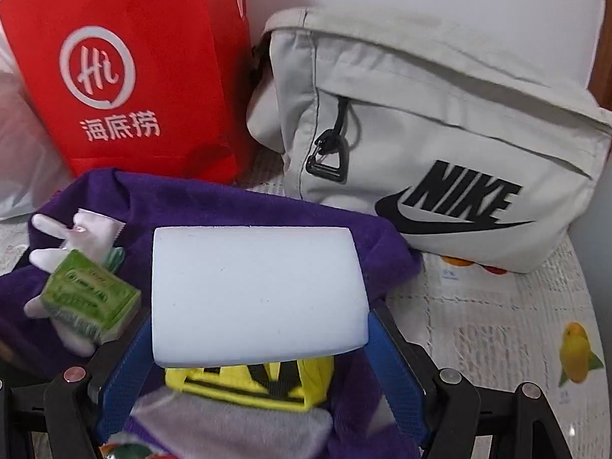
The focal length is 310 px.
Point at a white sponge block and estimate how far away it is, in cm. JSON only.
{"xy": [237, 295], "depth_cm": 10.5}
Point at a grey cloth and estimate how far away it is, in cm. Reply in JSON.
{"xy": [252, 450], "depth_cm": 13.9}
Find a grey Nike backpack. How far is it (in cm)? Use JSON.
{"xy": [403, 117], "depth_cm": 18.5}
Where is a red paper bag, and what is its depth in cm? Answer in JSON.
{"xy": [128, 40], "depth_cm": 20.1}
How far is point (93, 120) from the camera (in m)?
0.267
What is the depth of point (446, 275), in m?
0.238
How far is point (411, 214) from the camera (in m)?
0.218
